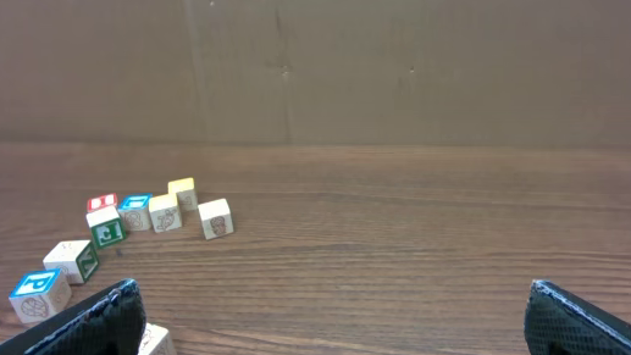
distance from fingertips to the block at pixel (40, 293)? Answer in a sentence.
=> The Euclidean distance from the gripper fingertips to the block at pixel (40, 293) is 345 millimetres.
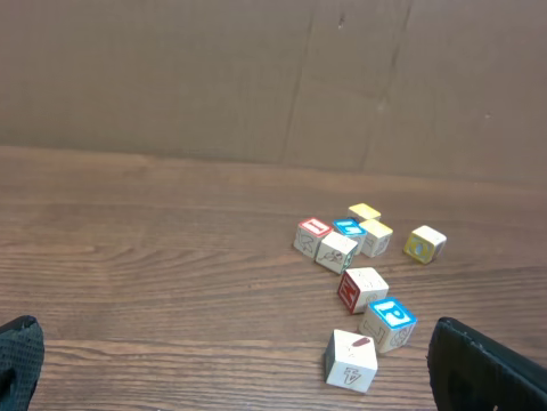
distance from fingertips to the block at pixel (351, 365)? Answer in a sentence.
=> The Euclidean distance from the gripper fingertips to the block at pixel (351, 365) is 205 millimetres.
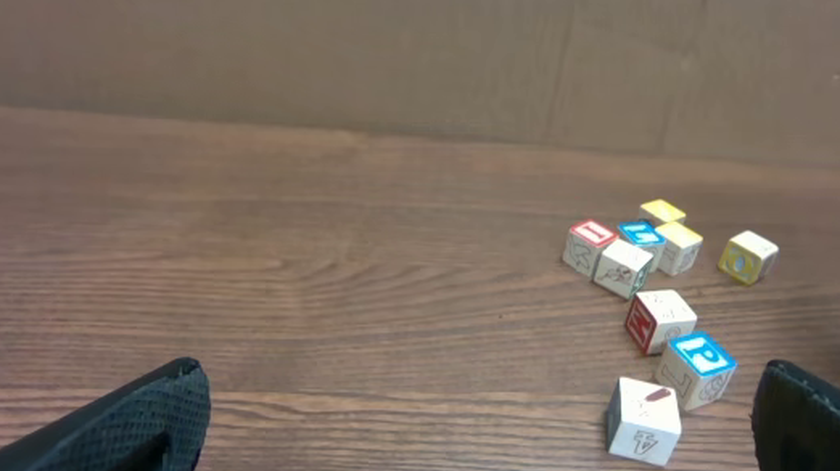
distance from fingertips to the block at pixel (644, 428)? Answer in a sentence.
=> The Euclidean distance from the gripper fingertips to the block at pixel (644, 428) is 205 millimetres.
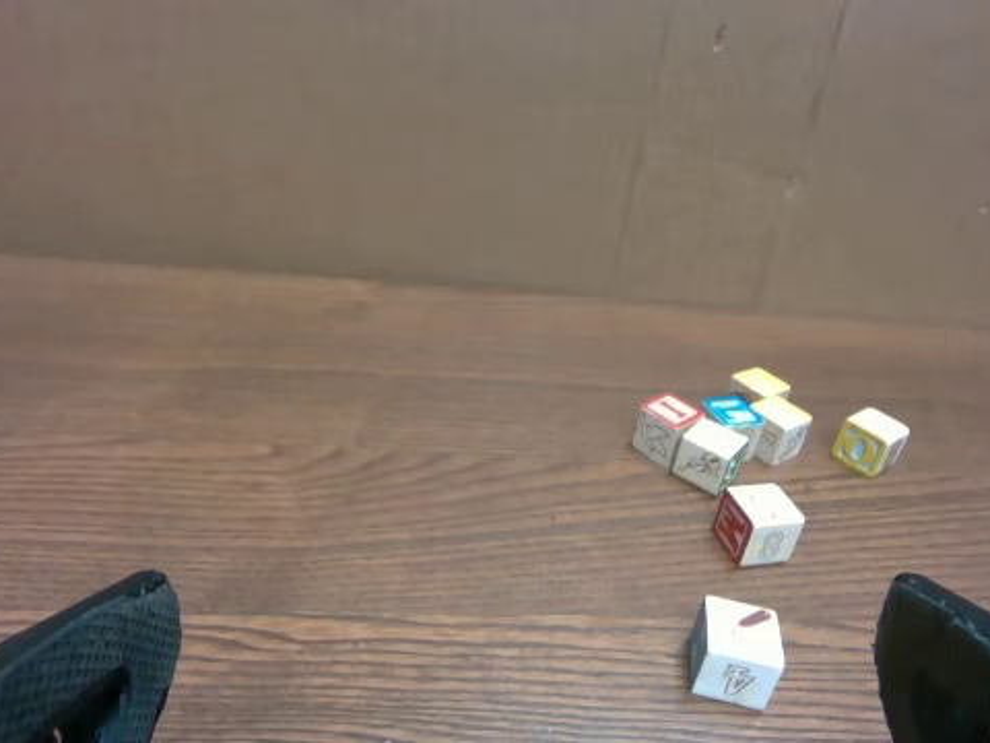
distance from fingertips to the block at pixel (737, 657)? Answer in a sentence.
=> The Euclidean distance from the gripper fingertips to the block at pixel (737, 657) is 204 millimetres.
